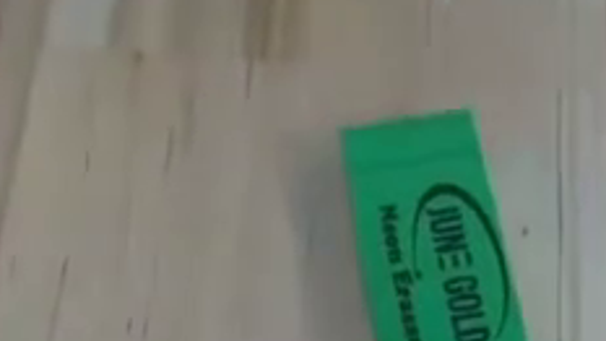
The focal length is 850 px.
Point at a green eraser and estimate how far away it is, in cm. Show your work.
Location: (440, 292)
Opposite edges: (371, 316), (513, 284)
Size in pixels = √((513 - 371)² + (316 - 284)²) = 146 px
Real size ≈ 1.8 cm
Distance = focal length × real size / size in pixels = 850 × 1.8 / 146 = 10.5 cm
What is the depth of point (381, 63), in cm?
11.7
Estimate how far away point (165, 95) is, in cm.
11.5
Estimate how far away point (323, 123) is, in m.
0.114
